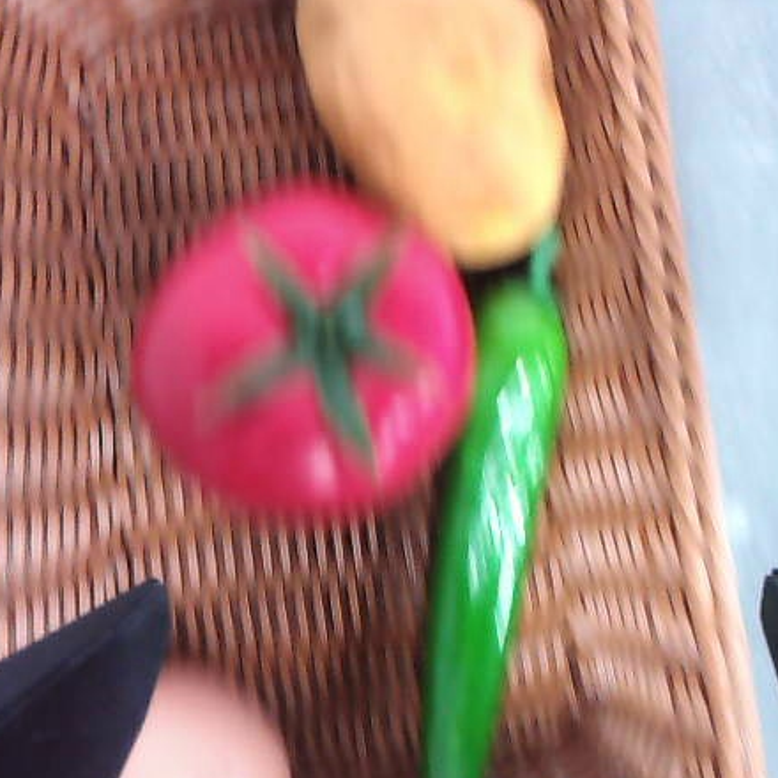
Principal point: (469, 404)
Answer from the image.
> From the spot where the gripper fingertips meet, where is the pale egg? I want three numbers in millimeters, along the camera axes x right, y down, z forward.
-70, 61, 83
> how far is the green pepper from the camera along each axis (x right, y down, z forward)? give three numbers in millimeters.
6, 30, 225
